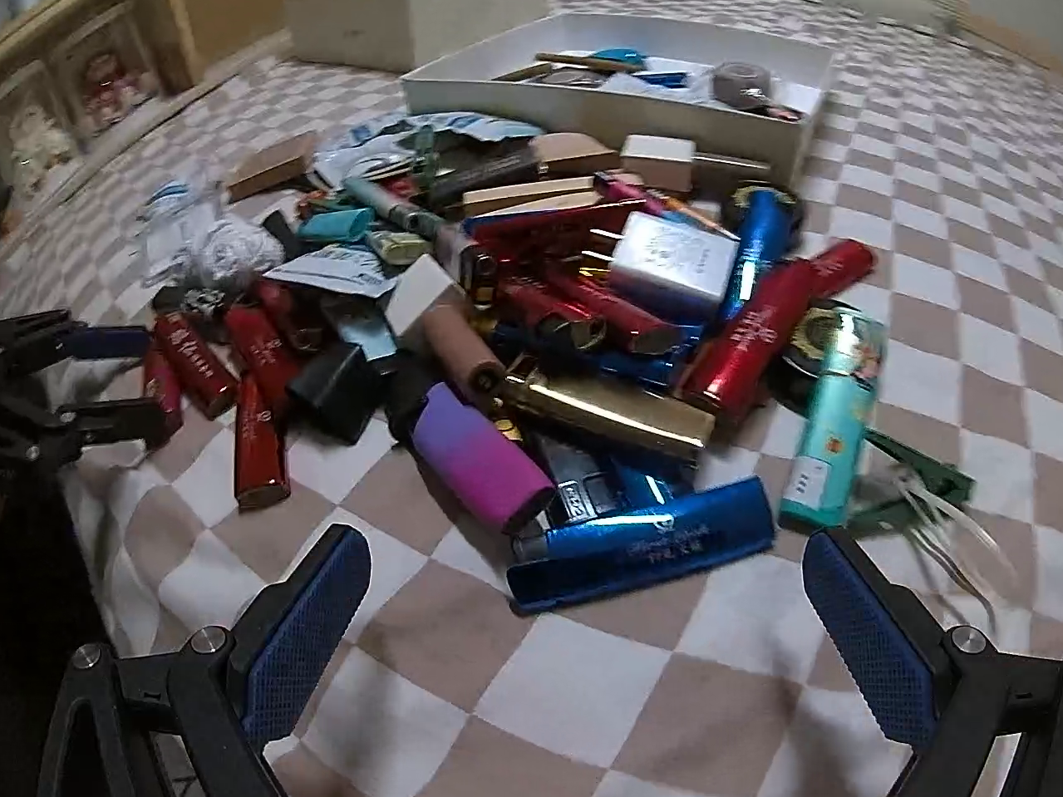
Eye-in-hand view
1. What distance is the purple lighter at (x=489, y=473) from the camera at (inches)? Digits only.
5.6
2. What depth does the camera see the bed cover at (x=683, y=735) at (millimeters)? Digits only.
109
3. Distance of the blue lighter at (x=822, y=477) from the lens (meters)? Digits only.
0.149
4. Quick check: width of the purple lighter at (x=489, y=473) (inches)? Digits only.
0.9
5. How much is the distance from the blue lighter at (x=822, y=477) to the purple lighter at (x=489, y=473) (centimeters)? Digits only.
10.3
